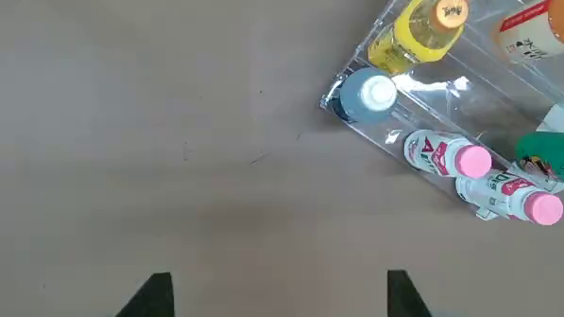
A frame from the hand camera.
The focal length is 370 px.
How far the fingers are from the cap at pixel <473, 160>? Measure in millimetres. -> about 352 millimetres
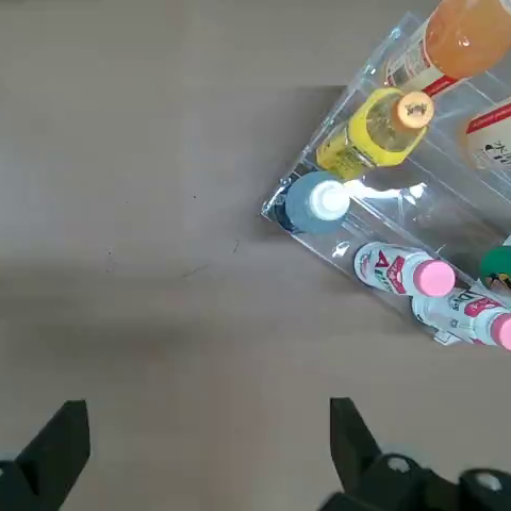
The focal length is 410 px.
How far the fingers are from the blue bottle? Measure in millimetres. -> about 288 millimetres
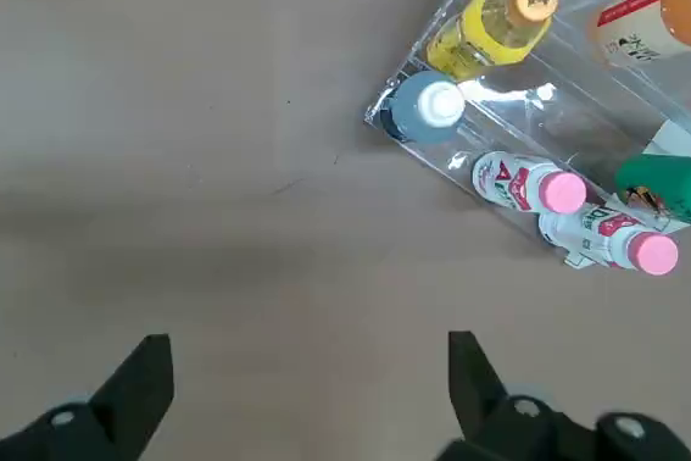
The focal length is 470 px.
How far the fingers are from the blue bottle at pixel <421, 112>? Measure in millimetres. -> about 287 millimetres
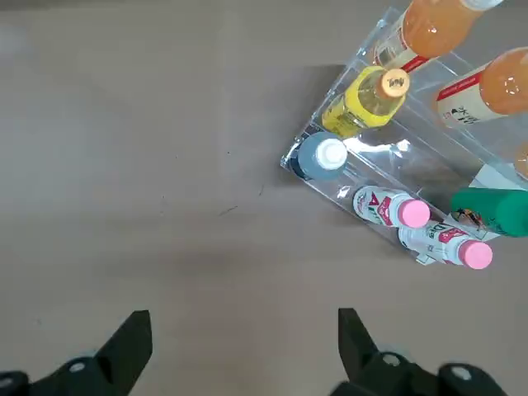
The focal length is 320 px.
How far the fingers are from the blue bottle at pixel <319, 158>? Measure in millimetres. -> about 284 millimetres
